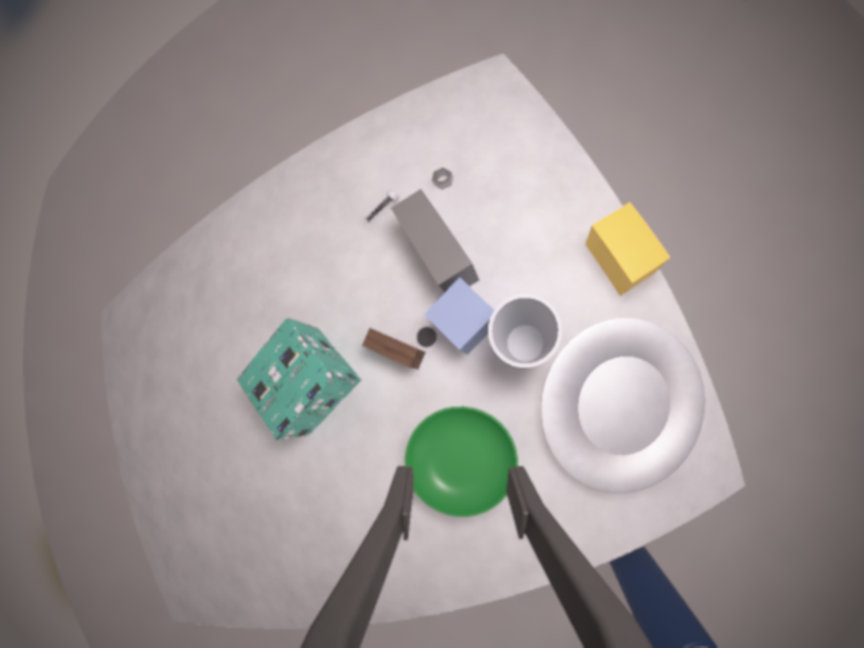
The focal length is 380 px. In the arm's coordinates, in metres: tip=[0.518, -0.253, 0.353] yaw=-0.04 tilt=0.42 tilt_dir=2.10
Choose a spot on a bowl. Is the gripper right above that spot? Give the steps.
Bowl: pixel (461, 461)
Where the gripper would land: (501, 426)
Offset right in the image: about -0.048 m
Offset up in the image: about -0.044 m
Image right, in the arm's axes = (cos(yaw), sin(yaw)) = (cos(-0.04), sin(-0.04)) = (0.999, -0.040)
Image up, in the arm's axes = (-sin(yaw), cos(yaw)) = (0.040, 0.999)
Move = offset right * image right + offset up * image up = -0.048 * (0.999, -0.040) + (-0.044) * (0.040, 0.999) = (-0.050, -0.042) m
New position = tip + move = (0.518, -0.253) + (-0.050, -0.042) = (0.468, -0.295) m
Distance to move = sqrt((-0.050)^2 + (-0.042)^2) = 0.065 m
Lined up (within 0.02 m)? 0.065 >= 0.02, so no
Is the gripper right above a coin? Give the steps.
Coin: pixel (425, 336)
Where the gripper would land: (501, 426)
Offset right in the image: about -0.094 m
Offset up in the image: about 0.102 m
Image right, in the arm's axes = (cos(yaw), sin(yaw)) = (cos(-0.04), sin(-0.04)) = (0.999, -0.040)
Image up, in the arm's axes = (-sin(yaw), cos(yaw)) = (0.040, 0.999)
Move = offset right * image right + offset up * image up = -0.094 * (0.999, -0.040) + 0.102 * (0.040, 0.999) = (-0.090, 0.106) m
New position = tip + move = (0.518, -0.253) + (-0.090, 0.106) = (0.428, -0.147) m
Distance to move = sqrt((-0.090)^2 + 0.106^2) = 0.139 m
Lined up (within 0.02 m)? 0.139 >= 0.02, so no
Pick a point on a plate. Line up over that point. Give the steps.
Plate: pixel (623, 405)
Where the gripper would land: (501, 426)
Offset right in the image: about 0.138 m
Offset up in the image: about 0.019 m
Image right, in the arm's axes = (cos(yaw), sin(yaw)) = (cos(-0.04), sin(-0.04)) = (0.999, -0.040)
Image up, in the arm's axes = (-sin(yaw), cos(yaw)) = (0.040, 0.999)
Move = offset right * image right + offset up * image up = 0.138 * (0.999, -0.040) + 0.019 * (0.040, 0.999) = (0.139, 0.013) m
New position = tip + move = (0.518, -0.253) + (0.139, 0.013) = (0.657, -0.240) m
Distance to move = sqrt(0.139^2 + 0.013^2) = 0.140 m
Lined up to begin with (within 0.02 m)? 0.140 >= 0.02, so no
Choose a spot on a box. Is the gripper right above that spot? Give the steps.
Box: pixel (297, 380)
Where the gripper would land: (501, 426)
Offset right in the image: about -0.224 m
Offset up in the image: about 0.043 m
Image right, in the arm's axes = (cos(yaw), sin(yaw)) = (cos(-0.04), sin(-0.04)) = (0.999, -0.040)
Image up, in the arm's axes = (-sin(yaw), cos(yaw)) = (0.040, 0.999)
Move = offset right * image right + offset up * image up = -0.224 * (0.999, -0.040) + 0.043 * (0.040, 0.999) = (-0.222, 0.052) m
New position = tip + move = (0.518, -0.253) + (-0.222, 0.052) = (0.296, -0.201) m
Distance to move = sqrt((-0.222)^2 + 0.052^2) = 0.228 m
Lined up (within 0.02 m)? 0.228 >= 0.02, so no
